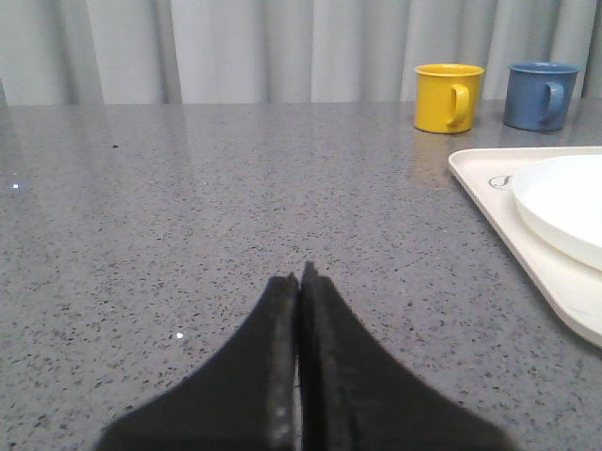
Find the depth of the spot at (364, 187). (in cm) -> That's 40.3 centimetres.
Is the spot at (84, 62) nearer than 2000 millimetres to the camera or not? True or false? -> True
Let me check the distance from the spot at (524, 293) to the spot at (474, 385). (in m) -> That's roughly 0.083 metres.
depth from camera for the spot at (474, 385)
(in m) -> Roughly 0.199 metres from the viewpoint.
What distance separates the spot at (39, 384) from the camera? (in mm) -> That's 204 millimetres.
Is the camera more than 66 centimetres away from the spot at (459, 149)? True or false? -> False
